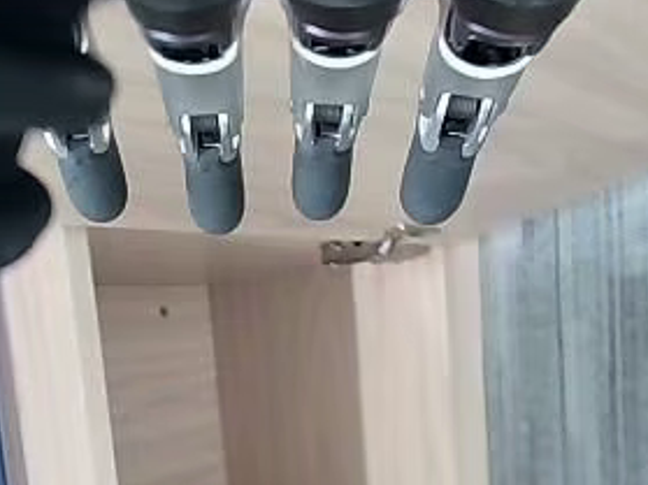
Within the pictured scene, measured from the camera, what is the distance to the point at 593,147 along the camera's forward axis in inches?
22.11

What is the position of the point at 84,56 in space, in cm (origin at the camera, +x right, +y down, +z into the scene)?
(-2.0, -1.6, 6.3)

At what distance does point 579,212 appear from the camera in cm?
72.2

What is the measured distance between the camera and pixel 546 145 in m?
0.535

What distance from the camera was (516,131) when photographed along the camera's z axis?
48.8 centimetres

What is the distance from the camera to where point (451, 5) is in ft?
0.367

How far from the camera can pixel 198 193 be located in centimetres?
17.7

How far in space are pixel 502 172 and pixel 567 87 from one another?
13.6 cm

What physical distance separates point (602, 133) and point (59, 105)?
0.515m

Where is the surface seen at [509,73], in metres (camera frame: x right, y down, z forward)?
(0.029, -0.027, 0.136)

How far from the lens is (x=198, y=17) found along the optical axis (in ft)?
0.350

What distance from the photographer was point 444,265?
0.729 meters

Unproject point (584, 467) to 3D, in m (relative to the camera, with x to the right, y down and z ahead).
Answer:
(0.238, 0.211, 0.708)

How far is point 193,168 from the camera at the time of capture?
166 millimetres
